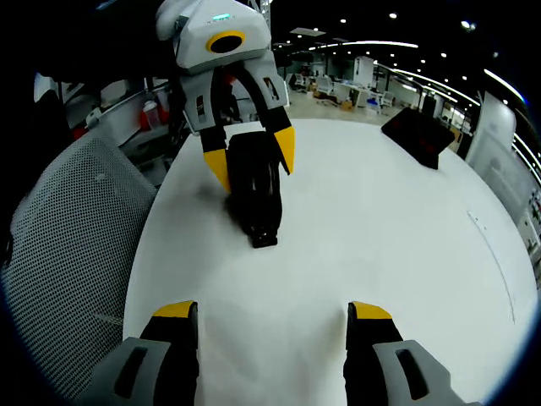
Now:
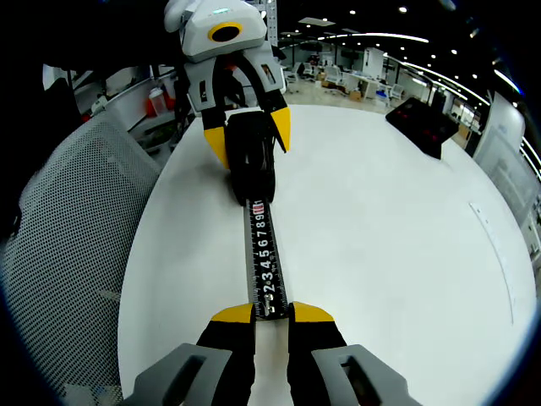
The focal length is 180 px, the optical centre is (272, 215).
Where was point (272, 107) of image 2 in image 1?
[276, 127]
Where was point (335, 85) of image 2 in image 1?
[326, 96]
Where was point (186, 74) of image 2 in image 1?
[181, 87]
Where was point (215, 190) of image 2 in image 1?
[215, 214]
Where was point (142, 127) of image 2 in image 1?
[135, 141]
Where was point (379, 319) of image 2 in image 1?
hidden
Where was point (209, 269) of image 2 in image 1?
[215, 300]
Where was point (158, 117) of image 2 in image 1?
[152, 131]
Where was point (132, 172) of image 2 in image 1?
[126, 193]
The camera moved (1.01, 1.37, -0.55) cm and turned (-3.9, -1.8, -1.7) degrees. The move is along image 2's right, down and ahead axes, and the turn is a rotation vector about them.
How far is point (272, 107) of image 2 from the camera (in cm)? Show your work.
Same point in image 1: (276, 127)
Lens distortion: too large to triangulate
Depth by eye ≈ 16.3 cm
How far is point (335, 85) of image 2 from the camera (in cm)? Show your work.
Same point in image 1: (326, 96)
Lens distortion: too large to triangulate
Depth by eye ≈ 314.2 cm
